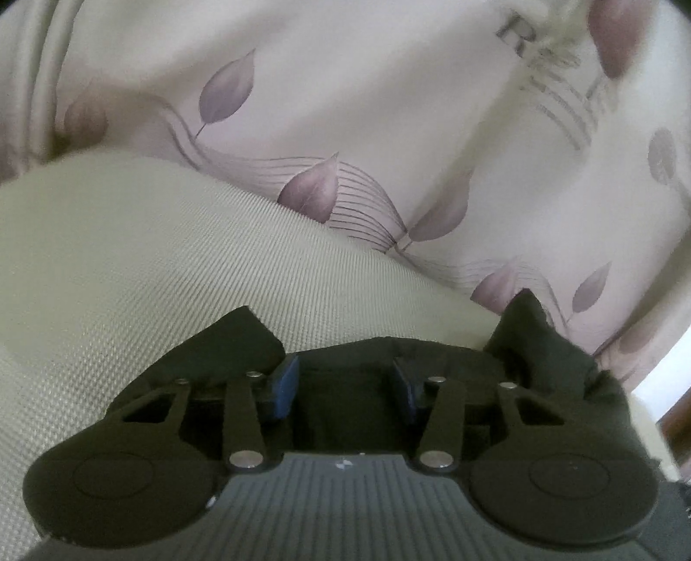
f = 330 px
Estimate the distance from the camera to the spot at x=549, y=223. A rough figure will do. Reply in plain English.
Maybe 32 centimeters.
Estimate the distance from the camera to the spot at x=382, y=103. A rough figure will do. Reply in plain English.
Maybe 27 centimeters.
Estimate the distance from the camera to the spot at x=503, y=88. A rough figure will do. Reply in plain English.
Maybe 25 centimeters.
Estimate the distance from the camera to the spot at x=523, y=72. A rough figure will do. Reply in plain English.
Maybe 23 centimeters.
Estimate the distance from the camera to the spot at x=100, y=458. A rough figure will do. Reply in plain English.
Maybe 5 centimeters.
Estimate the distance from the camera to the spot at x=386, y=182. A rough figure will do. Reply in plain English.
Maybe 32 centimeters.
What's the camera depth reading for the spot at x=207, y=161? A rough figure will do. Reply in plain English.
It's roughly 31 centimeters from the lens.
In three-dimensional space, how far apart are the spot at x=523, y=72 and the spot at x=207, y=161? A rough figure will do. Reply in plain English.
Straight line: 34 centimeters.
